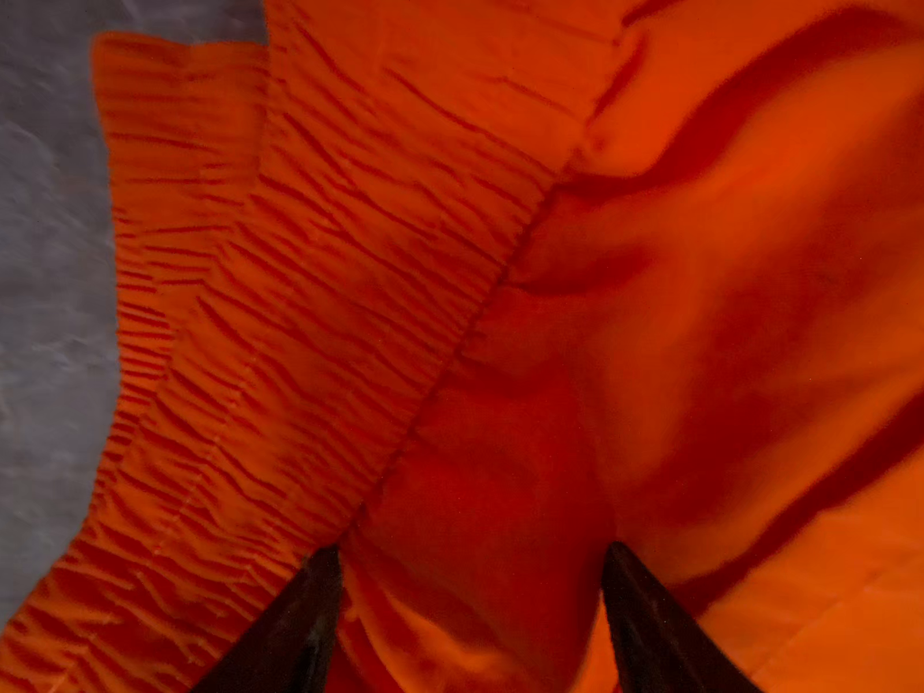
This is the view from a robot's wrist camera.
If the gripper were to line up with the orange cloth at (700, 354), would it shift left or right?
With respect to the fingers, the orange cloth at (700, 354) is located on the right.
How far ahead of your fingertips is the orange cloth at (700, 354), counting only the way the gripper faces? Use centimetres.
The orange cloth at (700, 354) lies ahead of the gripper tips, along the gripper axis, by 1.7 cm.
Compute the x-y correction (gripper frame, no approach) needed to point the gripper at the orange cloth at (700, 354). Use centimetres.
To center the orange cloth at (700, 354) on the tool axis, the gripper moves 5.4 cm right and 4.5 cm up.
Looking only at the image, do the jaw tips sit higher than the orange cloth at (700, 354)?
No.
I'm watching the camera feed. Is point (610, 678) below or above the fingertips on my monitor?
Point (610, 678) appears below the fingertips in the camera image.
